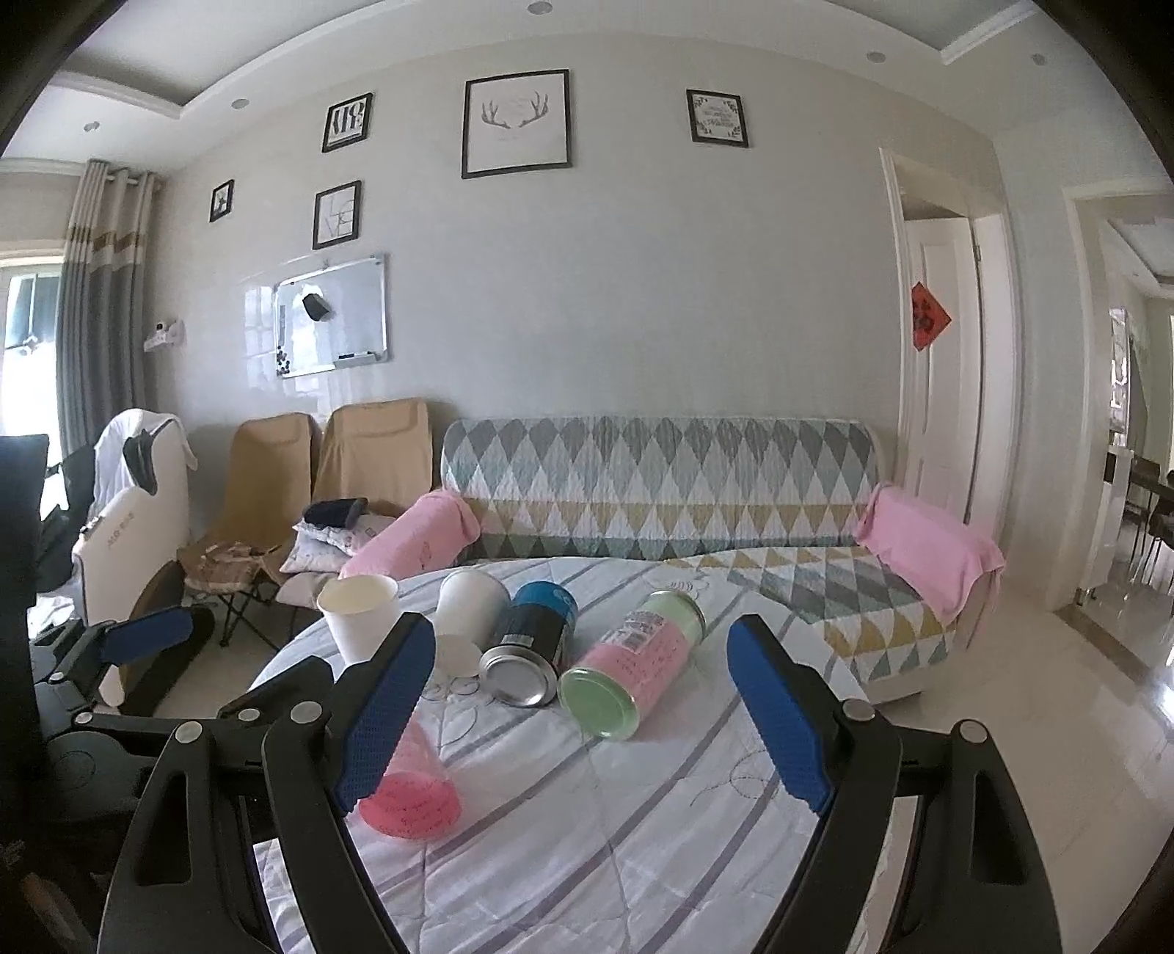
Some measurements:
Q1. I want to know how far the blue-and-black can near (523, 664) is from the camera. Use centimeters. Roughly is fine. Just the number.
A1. 32

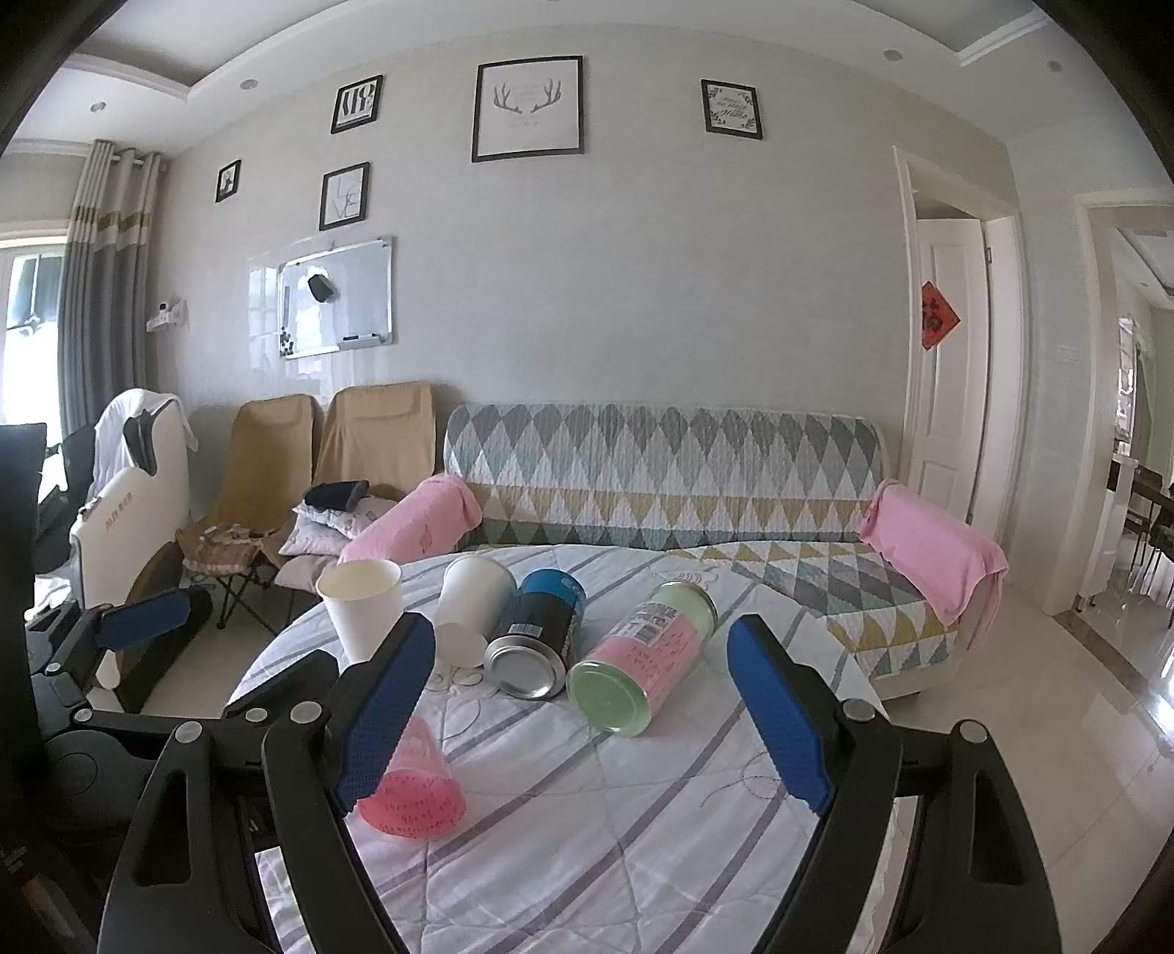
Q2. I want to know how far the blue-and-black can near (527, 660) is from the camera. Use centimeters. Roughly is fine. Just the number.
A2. 32

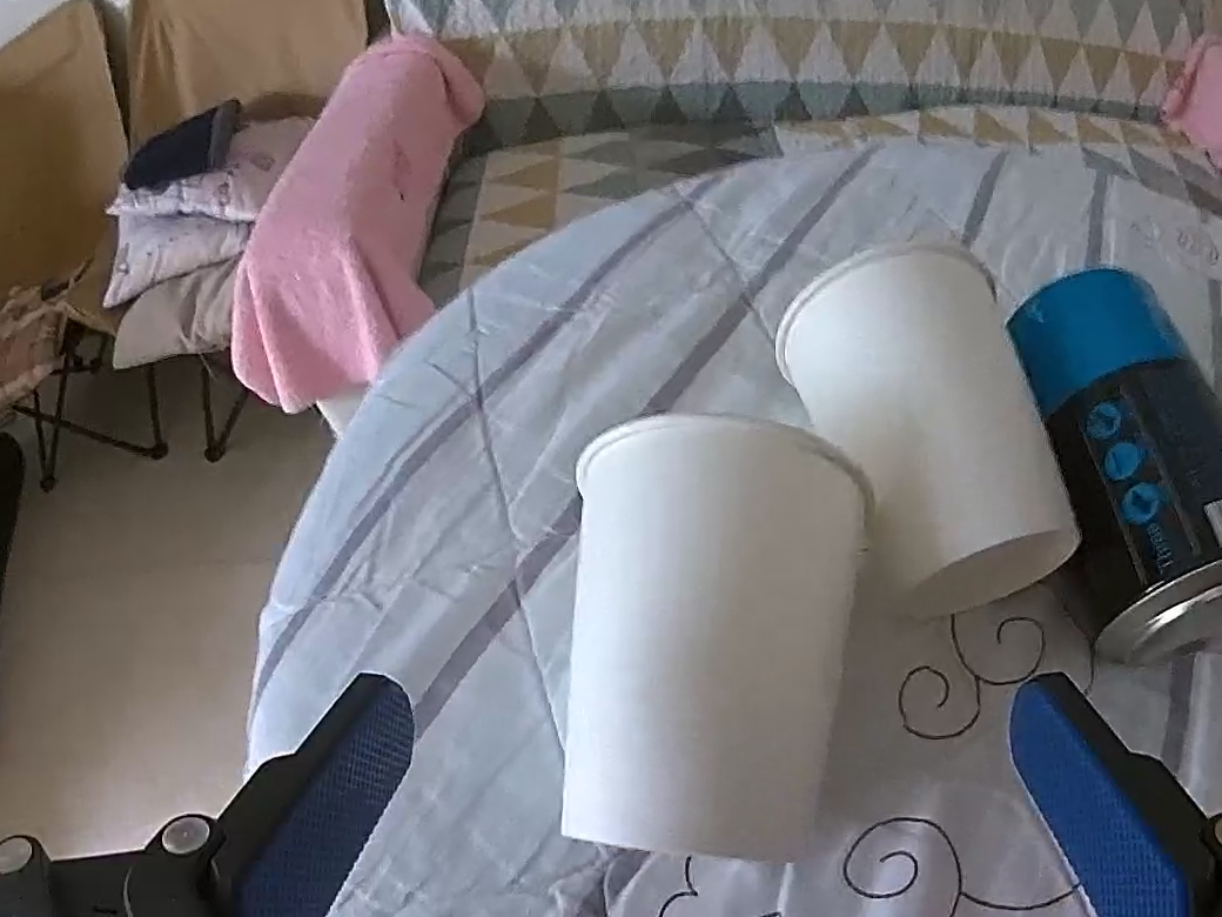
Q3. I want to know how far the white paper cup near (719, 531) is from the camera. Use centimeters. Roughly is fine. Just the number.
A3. 15

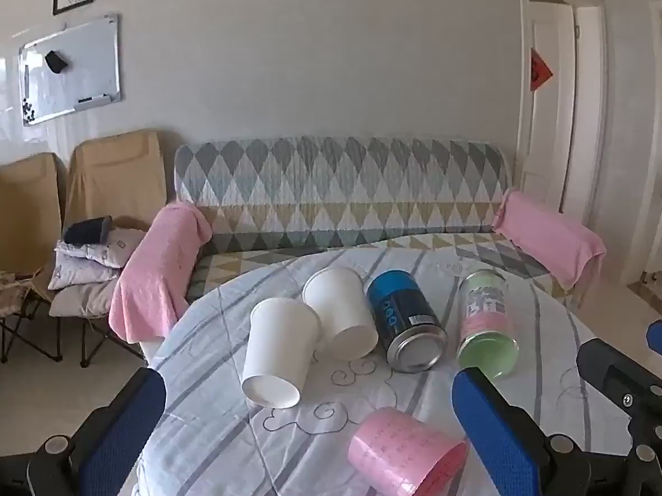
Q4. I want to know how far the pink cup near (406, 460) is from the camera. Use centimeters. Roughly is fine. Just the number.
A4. 20

